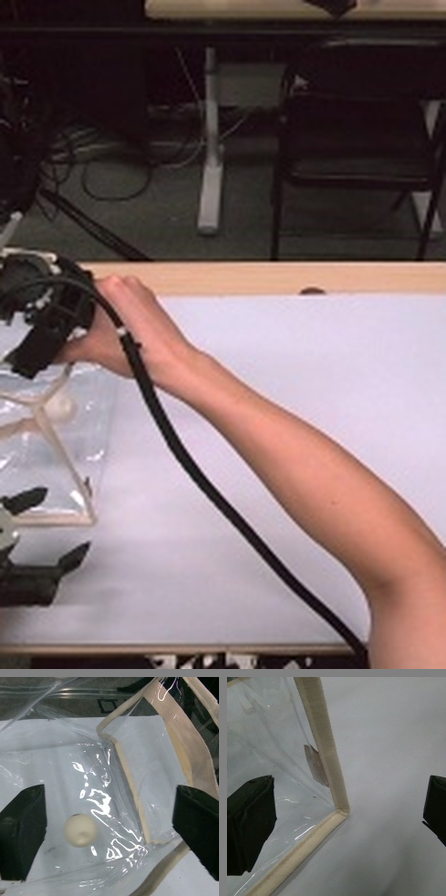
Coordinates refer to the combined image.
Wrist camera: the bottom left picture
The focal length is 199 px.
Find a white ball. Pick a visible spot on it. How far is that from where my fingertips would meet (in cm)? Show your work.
Where the fingertips would meet: pixel (109, 801), depth ~ 11.2 cm
White ball: pixel (80, 830), depth ~ 30.6 cm
Forward = object depth - fingertip depth = 30.6 - 11.2 = 19.4 cm
Right of the fingertips ~ -2.8 cm
Down from the fingertips ~ 5.9 cm
Distance = sqrt(forward**2 + right**2 + down**2) = sqrt(19.4**2 + (-2.8)**2 + 5.9**2) = 20.5 cm
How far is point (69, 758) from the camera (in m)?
0.345
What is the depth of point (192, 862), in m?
0.335
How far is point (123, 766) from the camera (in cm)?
36.1
